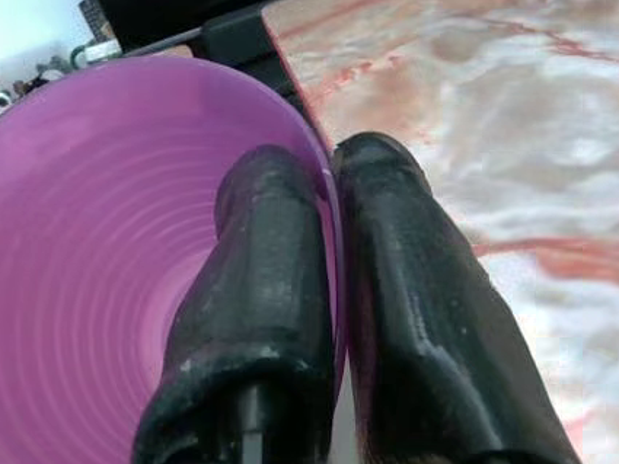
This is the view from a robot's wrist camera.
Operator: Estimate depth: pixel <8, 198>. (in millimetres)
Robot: 124 mm.
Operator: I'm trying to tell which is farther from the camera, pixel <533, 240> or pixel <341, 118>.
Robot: Pixel <341, 118>.
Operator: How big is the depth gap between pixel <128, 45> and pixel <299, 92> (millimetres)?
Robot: 651 mm.
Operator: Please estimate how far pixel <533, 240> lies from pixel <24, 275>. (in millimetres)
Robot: 225 mm.
